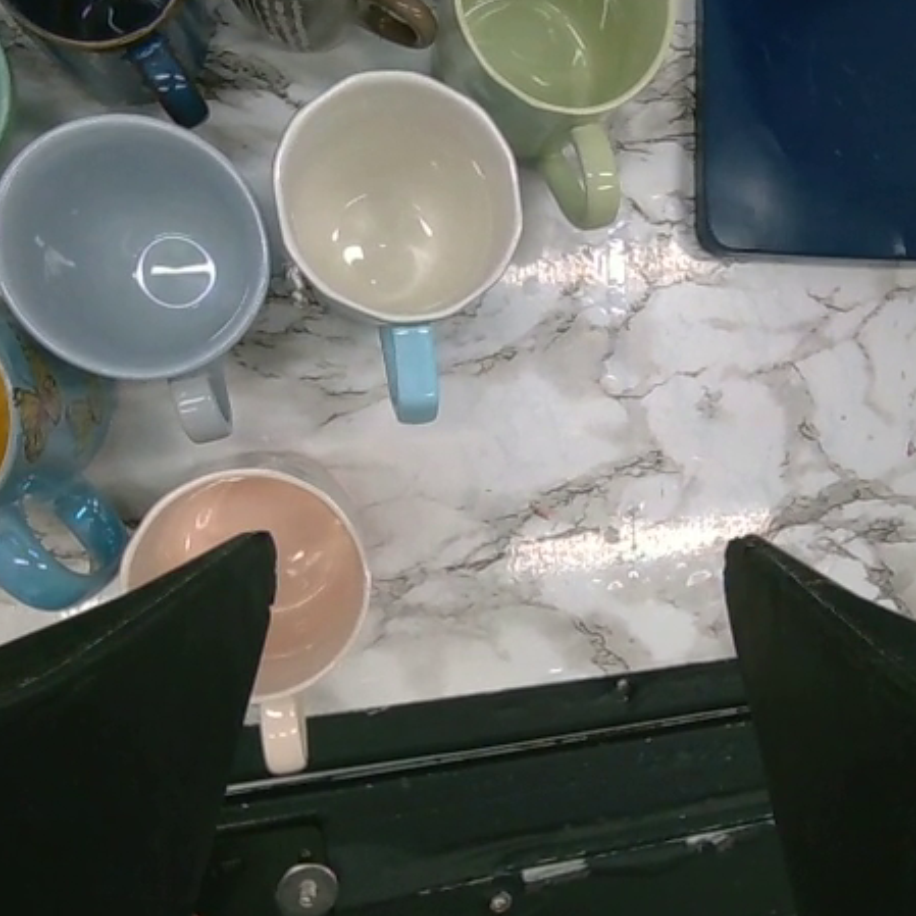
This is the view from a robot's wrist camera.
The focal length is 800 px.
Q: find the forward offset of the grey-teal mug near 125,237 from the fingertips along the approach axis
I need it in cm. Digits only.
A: 18.4
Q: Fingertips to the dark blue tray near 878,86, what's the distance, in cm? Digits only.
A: 39.9
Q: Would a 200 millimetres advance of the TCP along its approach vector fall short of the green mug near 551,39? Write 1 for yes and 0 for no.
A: 1
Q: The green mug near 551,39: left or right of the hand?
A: right
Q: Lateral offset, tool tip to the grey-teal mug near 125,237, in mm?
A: left: 153
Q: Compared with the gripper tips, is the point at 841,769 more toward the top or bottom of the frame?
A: bottom
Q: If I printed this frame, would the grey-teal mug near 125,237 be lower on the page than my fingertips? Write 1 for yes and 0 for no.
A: 0
